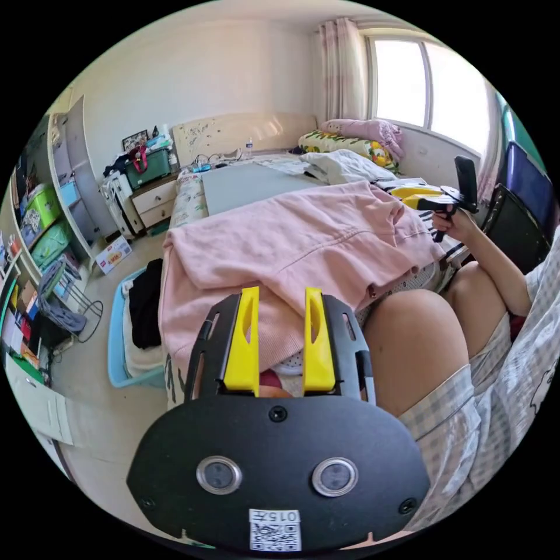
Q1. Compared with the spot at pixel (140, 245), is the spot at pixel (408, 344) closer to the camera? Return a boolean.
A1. true

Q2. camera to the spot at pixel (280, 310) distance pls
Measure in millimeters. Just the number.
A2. 210

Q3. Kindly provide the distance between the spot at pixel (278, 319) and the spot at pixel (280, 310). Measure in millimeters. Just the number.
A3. 13

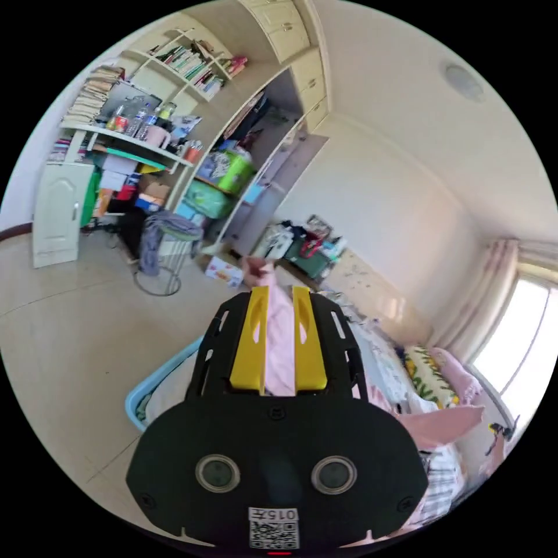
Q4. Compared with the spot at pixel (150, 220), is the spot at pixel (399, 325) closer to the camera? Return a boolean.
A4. false

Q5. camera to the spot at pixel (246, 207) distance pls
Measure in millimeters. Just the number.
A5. 2343

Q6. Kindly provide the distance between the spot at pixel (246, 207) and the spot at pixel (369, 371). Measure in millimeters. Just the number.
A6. 2534

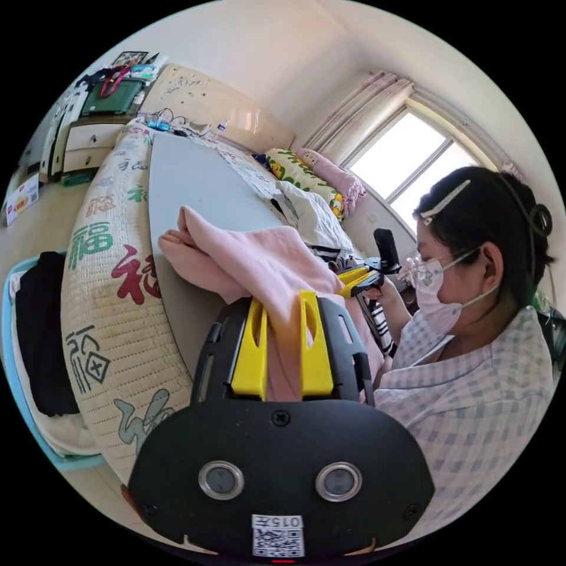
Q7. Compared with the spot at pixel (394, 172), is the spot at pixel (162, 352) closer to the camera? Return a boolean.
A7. true

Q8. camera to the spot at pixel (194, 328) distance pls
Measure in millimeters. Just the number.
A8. 197

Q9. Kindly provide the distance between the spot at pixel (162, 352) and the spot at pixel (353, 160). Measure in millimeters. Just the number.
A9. 2700

